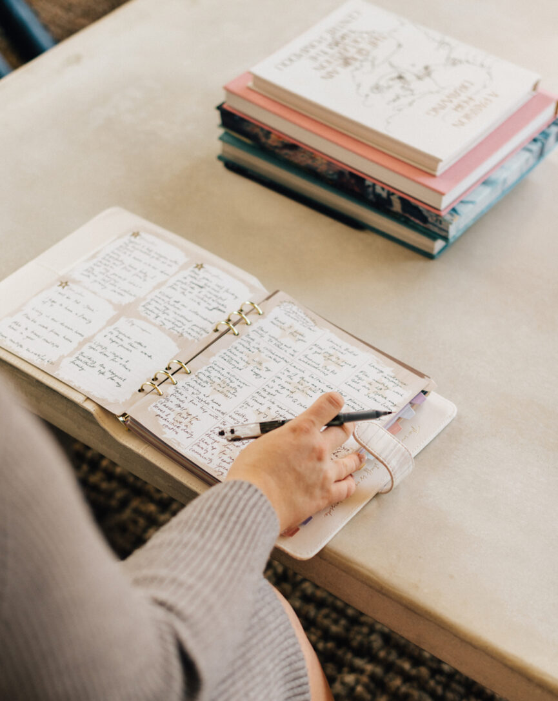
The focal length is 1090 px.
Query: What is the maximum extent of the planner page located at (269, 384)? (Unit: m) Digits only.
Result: 0.243
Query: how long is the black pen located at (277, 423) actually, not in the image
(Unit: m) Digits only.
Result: 0.138
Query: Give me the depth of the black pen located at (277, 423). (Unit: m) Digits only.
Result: 0.863
